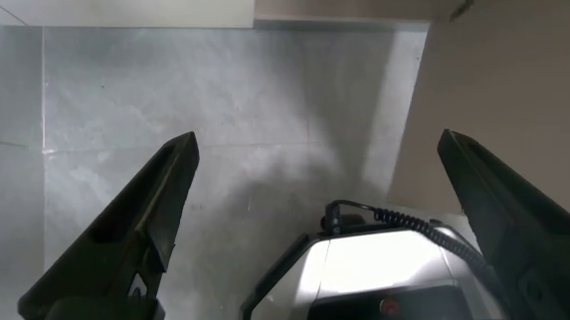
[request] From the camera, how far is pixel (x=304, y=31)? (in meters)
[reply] 0.698 metres
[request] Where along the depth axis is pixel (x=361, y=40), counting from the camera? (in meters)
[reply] 0.733 metres
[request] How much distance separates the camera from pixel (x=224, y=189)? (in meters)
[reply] 0.707 metres
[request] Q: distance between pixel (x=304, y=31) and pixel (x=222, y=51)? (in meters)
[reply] 0.182 metres
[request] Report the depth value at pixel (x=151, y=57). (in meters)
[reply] 0.669 metres
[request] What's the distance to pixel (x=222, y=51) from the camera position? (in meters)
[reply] 0.685 metres
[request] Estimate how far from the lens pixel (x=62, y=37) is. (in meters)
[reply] 0.646 metres
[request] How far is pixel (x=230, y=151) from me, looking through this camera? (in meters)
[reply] 0.705 metres
